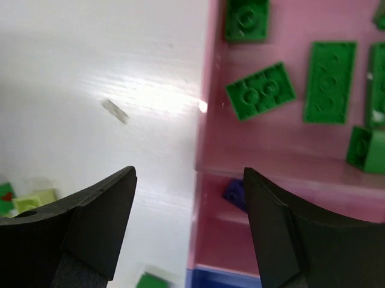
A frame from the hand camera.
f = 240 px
distance camera the purple brick located at (x=234, y=192)
(Unit: millimetres) No need to be exact. Say it as you would aloud.
Answer:
two hundred fourteen millimetres
For this image, determine the depth of the spot at (x=25, y=202). (Unit: millimetres) No need to be exact. Say it as you would aloud.
Answer:
two hundred forty-six millimetres
Measure how far the purple brick located at (x=234, y=192) and the spot at (x=263, y=127) are from each other. (Unit: millimetres) No need to be exact. Say it as you would aloud.
Answer:
sixty-four millimetres
Please tell me whether the spot at (x=49, y=55) or the spot at (x=74, y=225) is farther from the camera.
Answer:
the spot at (x=49, y=55)
Checking: how far is the spot at (x=70, y=265) from my camera right now in millimetres? No need to be exact. Say it as you would aloud.
Answer:
seventy-five millimetres
Is the spot at (x=283, y=216) nearer the camera than the spot at (x=342, y=145), or is it the reverse?
Answer:
the spot at (x=283, y=216)
Work out how far the spot at (x=263, y=127) is from the camera's viewpoint. (Unit: millimetres) No need to be exact. Say it as you would aloud.
Answer:
two hundred thirteen millimetres
Measure the spot at (x=70, y=265) to the spot at (x=49, y=55), straight line. (Unit: millimetres) No need to be exact. Say it as you would aloud.
Answer:
two hundred twenty-eight millimetres
